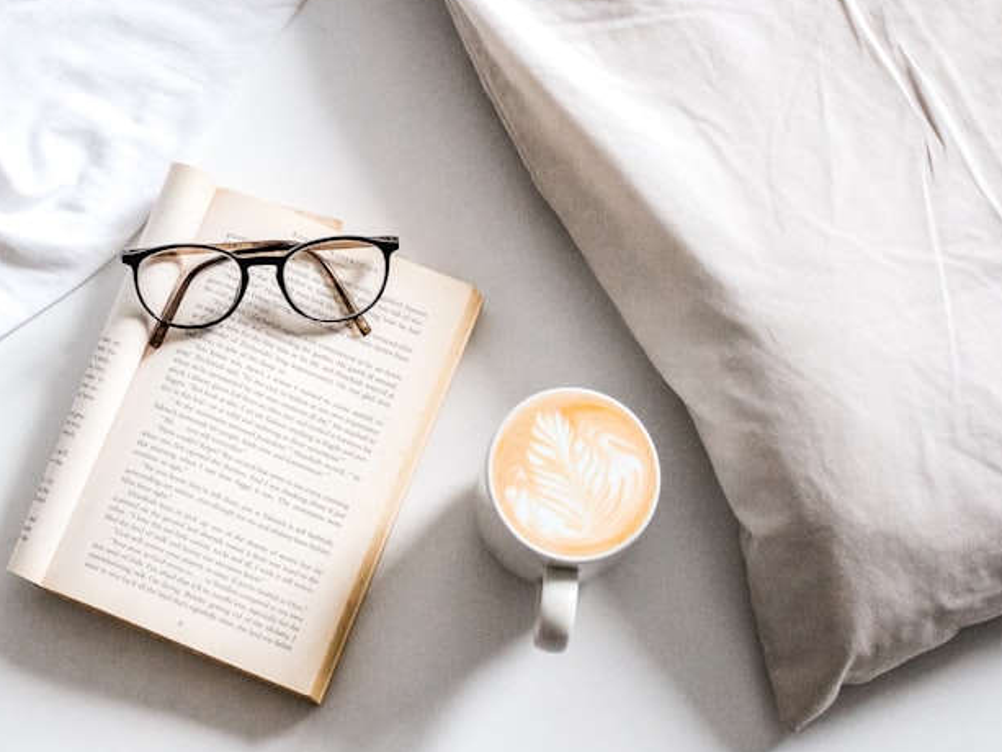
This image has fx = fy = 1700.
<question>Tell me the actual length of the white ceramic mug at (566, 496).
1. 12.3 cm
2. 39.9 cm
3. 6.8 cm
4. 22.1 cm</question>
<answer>1</answer>
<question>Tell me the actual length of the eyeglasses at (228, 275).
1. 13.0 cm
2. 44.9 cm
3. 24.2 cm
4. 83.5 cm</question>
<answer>1</answer>
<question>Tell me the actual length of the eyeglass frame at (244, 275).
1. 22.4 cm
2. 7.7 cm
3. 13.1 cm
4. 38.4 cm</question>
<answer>3</answer>
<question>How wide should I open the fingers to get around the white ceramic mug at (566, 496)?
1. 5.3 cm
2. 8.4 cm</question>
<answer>2</answer>
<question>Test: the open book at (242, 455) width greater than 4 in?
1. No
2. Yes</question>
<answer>2</answer>
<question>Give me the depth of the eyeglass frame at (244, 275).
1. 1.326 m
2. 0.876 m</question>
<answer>2</answer>
